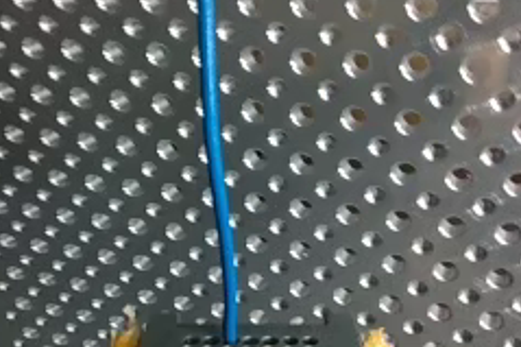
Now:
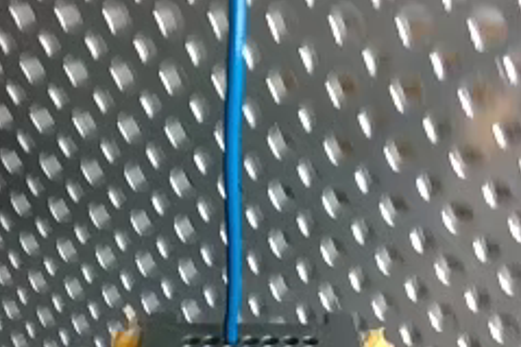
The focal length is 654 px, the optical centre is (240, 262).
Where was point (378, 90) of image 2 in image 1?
[340, 64]
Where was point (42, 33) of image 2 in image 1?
[41, 16]
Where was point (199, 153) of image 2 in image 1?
[184, 124]
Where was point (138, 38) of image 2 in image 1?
[128, 19]
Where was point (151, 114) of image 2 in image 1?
[141, 88]
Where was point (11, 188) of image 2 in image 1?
[15, 162]
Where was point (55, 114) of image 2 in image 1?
[54, 90]
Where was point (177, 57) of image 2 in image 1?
[163, 36]
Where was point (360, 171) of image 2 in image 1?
[326, 137]
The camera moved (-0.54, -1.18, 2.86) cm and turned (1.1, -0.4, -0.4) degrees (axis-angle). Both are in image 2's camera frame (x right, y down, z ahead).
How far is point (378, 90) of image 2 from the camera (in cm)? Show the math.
Same point in image 1: (340, 64)
Lens distortion: small
Without the rotation = (340, 64) rotated by (-1.1, 0.4, 0.4) degrees = (345, 78)
Parallax in x = 345 - 378 = -33 px
Pixels from centre = 345 - 240 = 105 px
Depth = (focal length * move right - pixels from centre * move ahead) / parallax = (654 * (-0.54) - 105 * 2.86) / (-33) = (-353.16 - 300.3) / (-33) = -653.46 / (-33) = 19.8 cm
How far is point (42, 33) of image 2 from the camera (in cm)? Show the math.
Same point in image 1: (41, 16)
Lens distortion: small
Without the rotation = (41, 16) rotated by (-1.1, 0.4, 0.4) degrees = (49, 29)
Parallax in x = 49 - 42 = 7 px, too small to triangulate
Depth: about 24.1 cm
